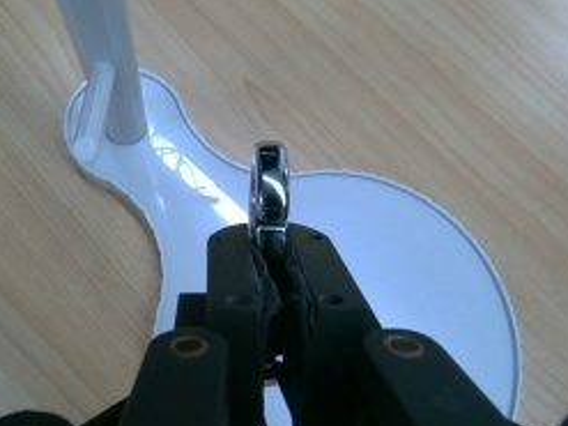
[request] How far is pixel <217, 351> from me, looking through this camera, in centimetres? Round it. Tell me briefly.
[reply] Seen from the camera, pixel <217, 351> lies at a depth of 7cm.
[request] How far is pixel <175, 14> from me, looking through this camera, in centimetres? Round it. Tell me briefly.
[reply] Seen from the camera, pixel <175, 14> lies at a depth of 27cm.
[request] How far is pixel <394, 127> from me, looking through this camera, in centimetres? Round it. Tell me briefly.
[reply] Seen from the camera, pixel <394, 127> lies at a depth of 27cm.
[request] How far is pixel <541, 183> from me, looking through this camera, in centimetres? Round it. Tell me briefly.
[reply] Seen from the camera, pixel <541, 183> lies at a depth of 28cm.
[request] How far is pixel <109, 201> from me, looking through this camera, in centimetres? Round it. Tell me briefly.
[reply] Seen from the camera, pixel <109, 201> lies at a depth of 24cm.
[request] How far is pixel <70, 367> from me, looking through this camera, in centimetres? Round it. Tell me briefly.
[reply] Seen from the camera, pixel <70, 367> lies at a depth of 22cm.
